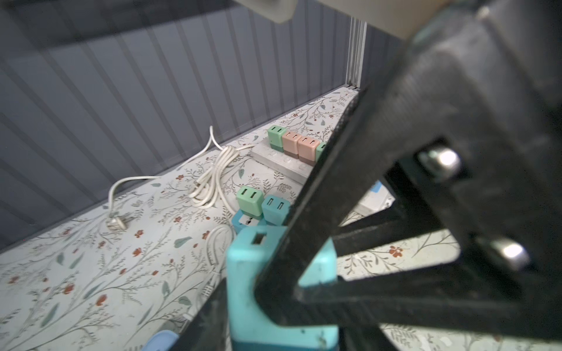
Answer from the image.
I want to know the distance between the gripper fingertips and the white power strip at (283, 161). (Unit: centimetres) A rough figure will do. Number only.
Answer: 35
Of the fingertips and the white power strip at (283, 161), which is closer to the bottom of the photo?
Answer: the fingertips
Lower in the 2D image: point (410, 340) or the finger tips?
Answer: point (410, 340)
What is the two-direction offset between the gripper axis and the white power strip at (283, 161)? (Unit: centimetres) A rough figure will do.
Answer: right 1 / down 8
